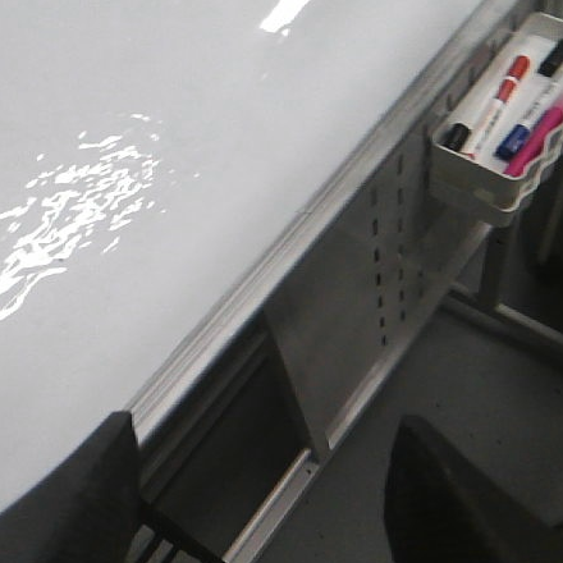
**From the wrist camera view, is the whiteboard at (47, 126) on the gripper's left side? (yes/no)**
yes

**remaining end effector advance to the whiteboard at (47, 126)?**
194 mm

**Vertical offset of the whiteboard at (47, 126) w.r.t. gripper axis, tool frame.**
up: 36 mm

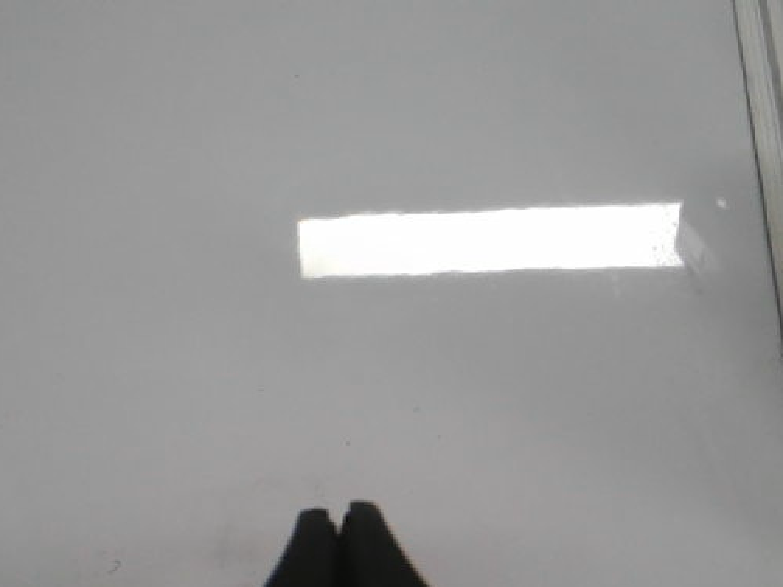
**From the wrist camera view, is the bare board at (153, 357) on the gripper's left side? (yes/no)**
yes

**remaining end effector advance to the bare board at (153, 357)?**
173 mm

